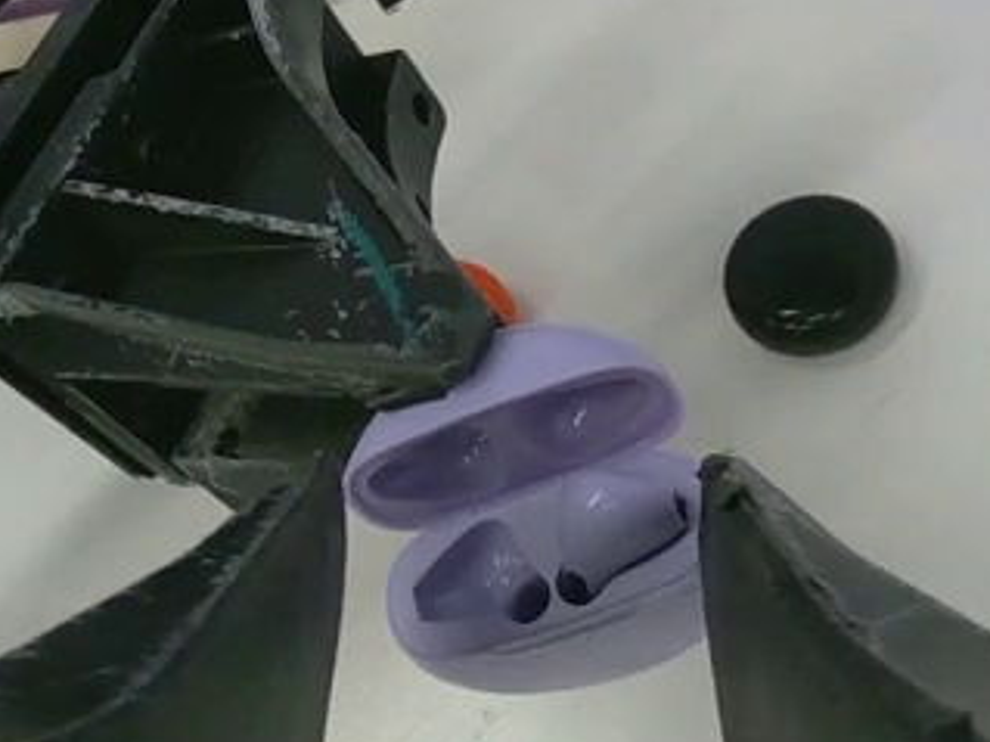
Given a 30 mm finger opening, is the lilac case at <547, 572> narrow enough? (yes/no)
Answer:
No
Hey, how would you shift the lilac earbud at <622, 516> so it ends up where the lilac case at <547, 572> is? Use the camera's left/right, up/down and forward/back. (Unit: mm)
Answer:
Left by 10 mm; down by 7 mm; forward by 1 mm
